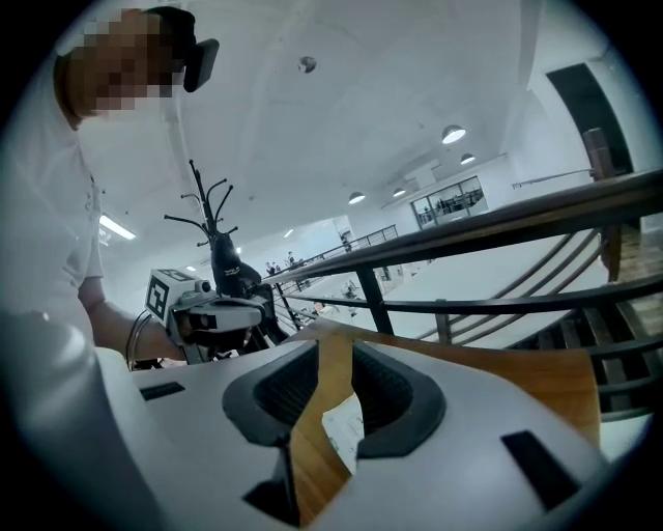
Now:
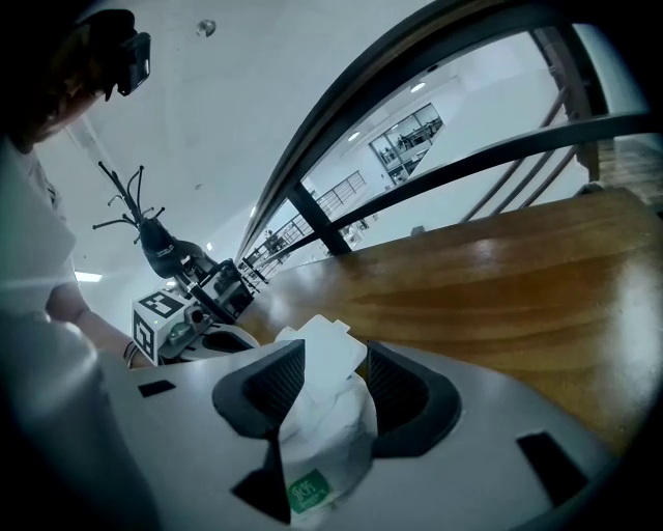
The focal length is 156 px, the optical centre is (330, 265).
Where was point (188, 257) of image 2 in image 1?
[247, 281]
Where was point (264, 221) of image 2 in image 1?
[323, 274]
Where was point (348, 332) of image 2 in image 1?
hidden
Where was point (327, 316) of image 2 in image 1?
hidden
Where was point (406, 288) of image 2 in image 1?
hidden
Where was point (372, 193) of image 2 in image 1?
hidden
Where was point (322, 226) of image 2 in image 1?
[377, 302]
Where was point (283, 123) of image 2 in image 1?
[340, 167]
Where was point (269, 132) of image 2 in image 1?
[326, 171]
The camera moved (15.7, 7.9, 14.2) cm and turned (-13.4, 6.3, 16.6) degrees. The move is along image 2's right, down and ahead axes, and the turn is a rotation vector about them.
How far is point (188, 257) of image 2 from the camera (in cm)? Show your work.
In image 1: (247, 281)
Lens distortion: too large to triangulate
Depth by eye ≈ 55.8 cm
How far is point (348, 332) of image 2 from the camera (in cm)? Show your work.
In image 1: hidden, so can't triangulate
Depth by eye ≈ 17.9 cm
